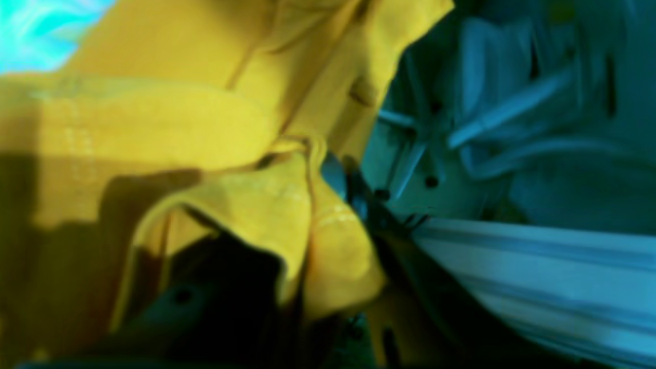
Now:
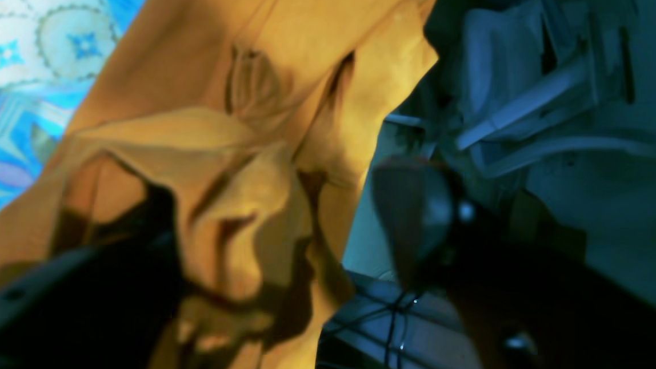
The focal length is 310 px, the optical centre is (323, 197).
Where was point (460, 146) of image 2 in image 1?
[450, 145]
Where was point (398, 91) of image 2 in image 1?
[417, 24]
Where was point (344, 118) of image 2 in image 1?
[372, 32]
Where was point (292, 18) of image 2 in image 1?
out of view
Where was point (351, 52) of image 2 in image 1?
out of view
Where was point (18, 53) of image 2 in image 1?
out of view
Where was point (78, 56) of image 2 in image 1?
out of view
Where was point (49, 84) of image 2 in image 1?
out of view
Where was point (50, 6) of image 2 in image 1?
out of view
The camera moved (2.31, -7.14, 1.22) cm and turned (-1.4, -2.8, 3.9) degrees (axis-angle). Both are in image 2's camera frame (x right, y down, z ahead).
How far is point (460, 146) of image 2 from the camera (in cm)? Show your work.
In image 1: (450, 145)
Lens distortion: small
With the camera's turn undone = (450, 145) rotated by (1.4, 2.8, -3.9) degrees = (464, 127)
Parallax in y = 127 - 146 = -19 px
Pixels from centre = 127 - 197 = -70 px
Depth = (focal length · move down - pixels from centre · move ahead) / parallax = (310 · (-7.14) - (-70) · 1.22) / (-19) = (-2213.4 - (-85.4)) / (-19) = -2128 / (-19) = 112.0 cm
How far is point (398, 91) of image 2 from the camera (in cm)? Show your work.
In image 1: (417, 24)
Lens distortion: small
With the camera's turn undone = (417, 24) rotated by (1.4, 2.8, -3.9) degrees = (423, 4)
Parallax in y = 4 - 91 = -87 px
Pixels from centre = 4 - 197 = -193 px
Depth = (focal length · move down - pixels from centre · move ahead) / parallax = (310 · (-7.14) - (-193) · 1.22) / (-87) = (-2213.4 - (-235.46)) / (-87) = -1977.94 / (-87) = 22.7 cm
